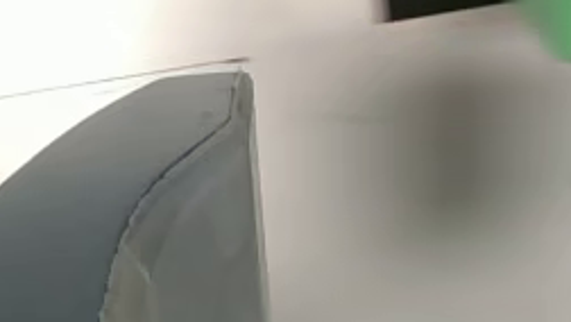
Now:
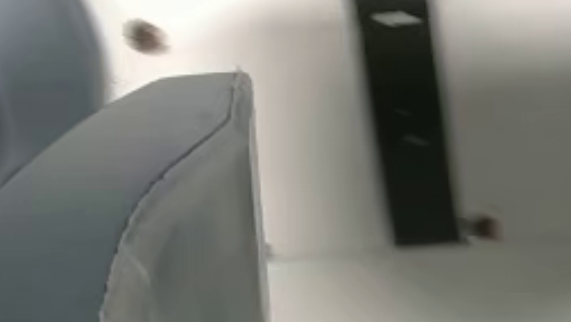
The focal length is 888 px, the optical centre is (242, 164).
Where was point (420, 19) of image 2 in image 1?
out of view
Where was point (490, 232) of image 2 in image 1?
out of view
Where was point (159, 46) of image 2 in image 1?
out of view
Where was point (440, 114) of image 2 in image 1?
out of view
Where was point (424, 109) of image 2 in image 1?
out of view
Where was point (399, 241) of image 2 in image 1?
out of view
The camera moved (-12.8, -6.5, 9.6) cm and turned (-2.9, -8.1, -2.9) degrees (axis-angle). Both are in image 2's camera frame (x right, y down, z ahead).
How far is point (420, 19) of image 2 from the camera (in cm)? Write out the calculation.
Same point in image 1: out of view, so can't triangulate
Estimated depth ~ 21.2 cm
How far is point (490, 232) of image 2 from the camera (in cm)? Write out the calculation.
Same point in image 1: out of view, so can't triangulate
Estimated depth ~ 24.0 cm
